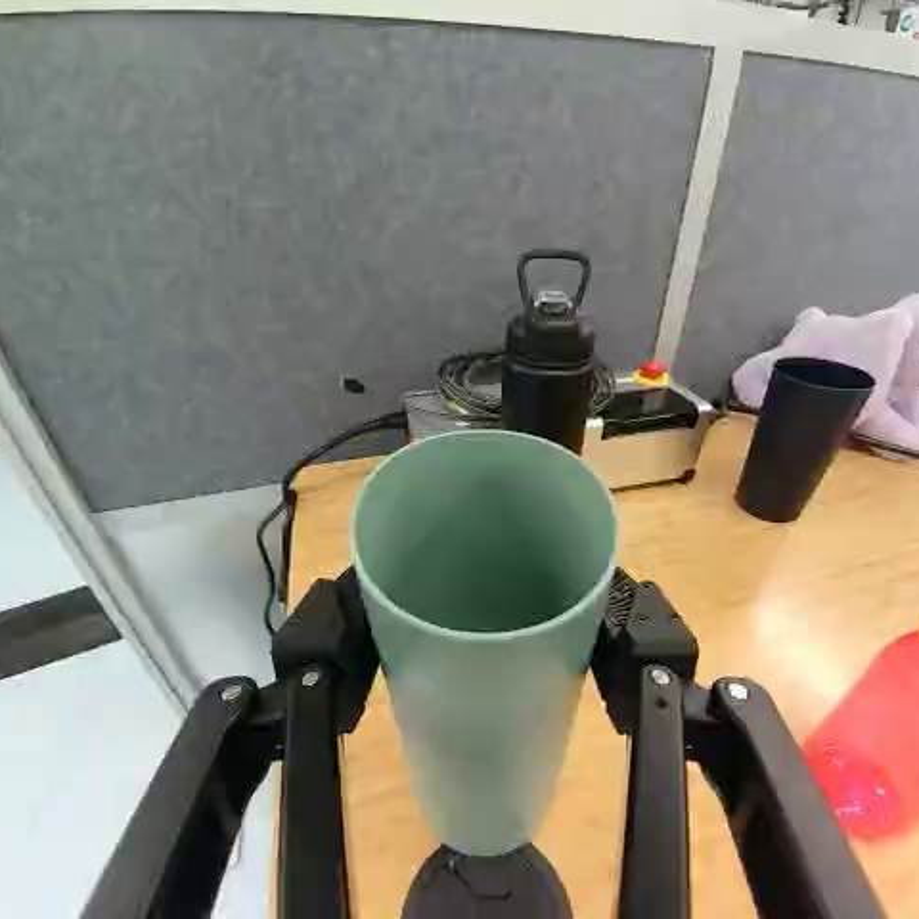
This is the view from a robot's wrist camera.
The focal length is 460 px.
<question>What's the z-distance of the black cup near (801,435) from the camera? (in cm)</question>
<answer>It's roughly 45.6 centimetres from the lens.</answer>
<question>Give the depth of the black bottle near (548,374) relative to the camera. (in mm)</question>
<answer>About 343 millimetres from the camera.</answer>
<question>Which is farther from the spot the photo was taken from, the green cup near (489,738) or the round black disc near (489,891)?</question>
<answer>The round black disc is more distant.</answer>
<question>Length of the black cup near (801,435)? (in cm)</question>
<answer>17.9 centimetres or so.</answer>
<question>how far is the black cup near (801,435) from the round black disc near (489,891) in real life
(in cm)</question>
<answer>About 46.4 centimetres.</answer>
